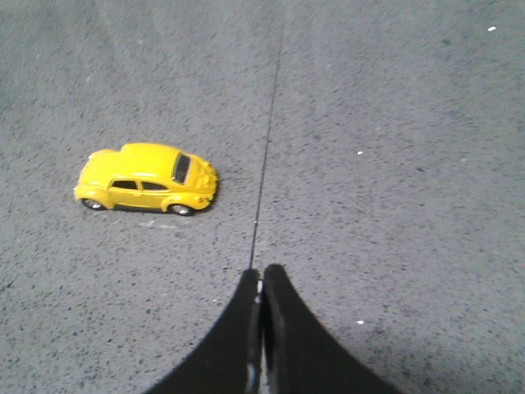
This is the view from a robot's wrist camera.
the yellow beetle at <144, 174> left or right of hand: left
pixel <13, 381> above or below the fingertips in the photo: below
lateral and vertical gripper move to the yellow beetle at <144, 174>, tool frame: left 8.6 centimetres, down 2.2 centimetres
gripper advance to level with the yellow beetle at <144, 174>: 17.5 centimetres
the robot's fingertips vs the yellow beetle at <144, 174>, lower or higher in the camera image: lower
